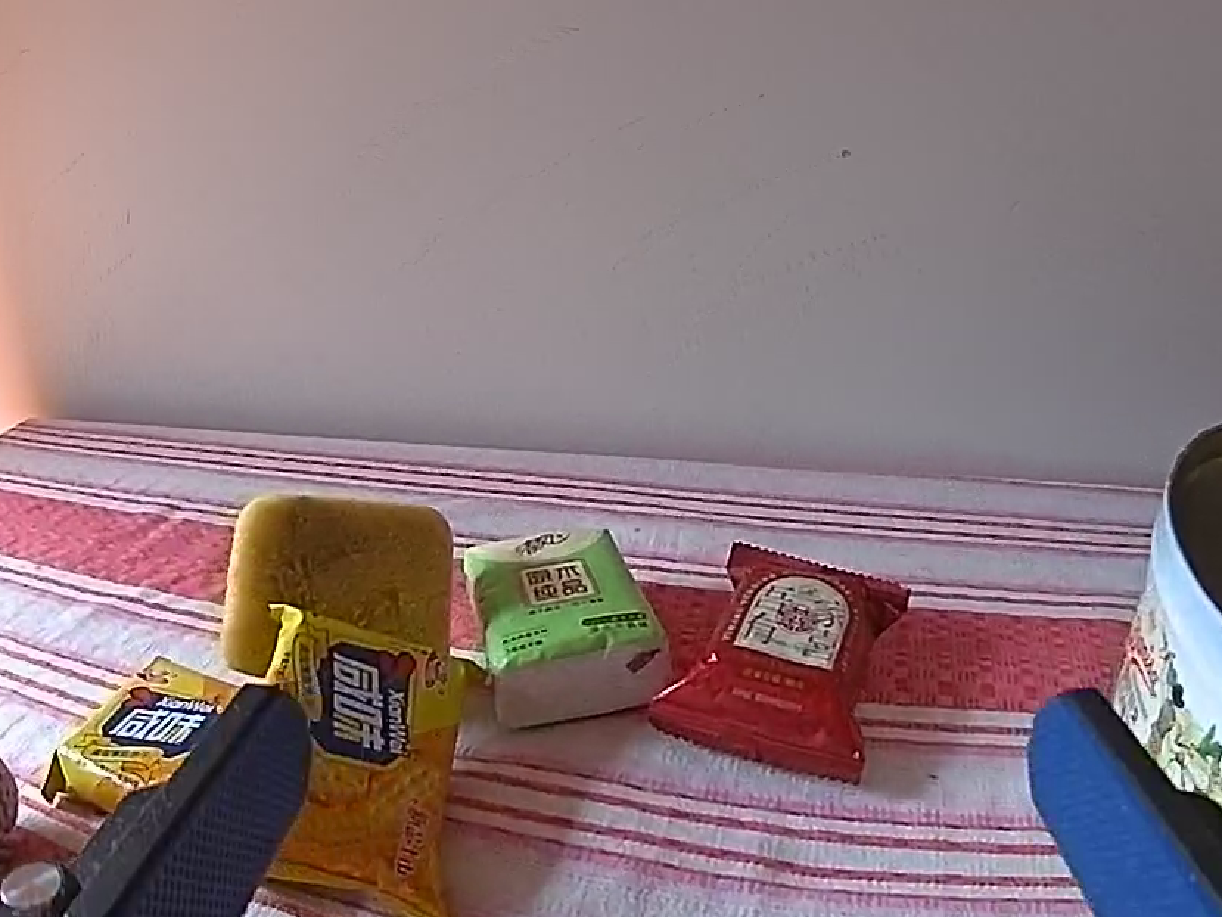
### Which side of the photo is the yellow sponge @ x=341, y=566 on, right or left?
Left

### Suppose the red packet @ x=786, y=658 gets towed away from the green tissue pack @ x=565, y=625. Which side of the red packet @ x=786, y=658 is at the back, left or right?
Left

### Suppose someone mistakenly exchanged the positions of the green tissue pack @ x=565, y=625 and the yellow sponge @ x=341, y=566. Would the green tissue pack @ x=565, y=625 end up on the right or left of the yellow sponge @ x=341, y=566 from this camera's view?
Left

